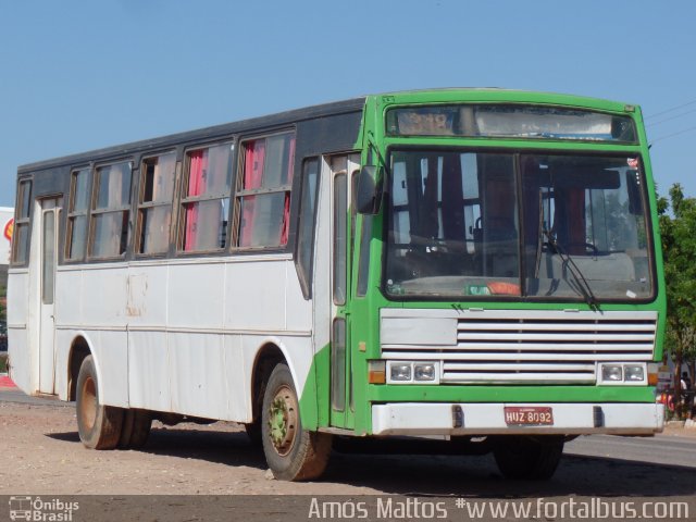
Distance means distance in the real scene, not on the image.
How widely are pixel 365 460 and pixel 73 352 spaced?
4.04m

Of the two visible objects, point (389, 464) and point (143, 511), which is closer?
point (143, 511)

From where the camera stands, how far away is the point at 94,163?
18188mm

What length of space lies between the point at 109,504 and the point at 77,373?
274 inches

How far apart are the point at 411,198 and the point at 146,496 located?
10.3ft

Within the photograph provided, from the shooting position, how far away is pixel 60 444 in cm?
1838

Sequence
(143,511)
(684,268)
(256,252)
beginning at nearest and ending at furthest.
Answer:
1. (143,511)
2. (256,252)
3. (684,268)

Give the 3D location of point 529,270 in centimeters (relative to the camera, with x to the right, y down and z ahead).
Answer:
(142, 7, 1209)

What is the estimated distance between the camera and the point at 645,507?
1160 cm

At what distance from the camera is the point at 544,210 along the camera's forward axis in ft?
40.2

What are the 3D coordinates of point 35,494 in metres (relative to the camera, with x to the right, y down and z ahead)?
(-2.48, 1.85, 12.20)

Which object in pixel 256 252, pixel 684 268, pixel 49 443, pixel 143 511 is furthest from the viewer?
pixel 684 268

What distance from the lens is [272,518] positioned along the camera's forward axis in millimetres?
10680

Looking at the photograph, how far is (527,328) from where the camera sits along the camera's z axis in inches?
470

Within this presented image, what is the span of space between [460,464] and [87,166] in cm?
585

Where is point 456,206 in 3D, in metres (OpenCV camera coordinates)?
(0.85, -0.43, 12.02)

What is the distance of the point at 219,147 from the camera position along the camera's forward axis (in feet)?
49.4

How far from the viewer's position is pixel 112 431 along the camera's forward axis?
17.5 meters

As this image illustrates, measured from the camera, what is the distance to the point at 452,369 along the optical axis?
11.8m

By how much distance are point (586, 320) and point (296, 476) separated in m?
2.85

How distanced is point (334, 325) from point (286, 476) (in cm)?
153

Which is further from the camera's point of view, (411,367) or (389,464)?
(389,464)

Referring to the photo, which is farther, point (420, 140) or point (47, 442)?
point (47, 442)
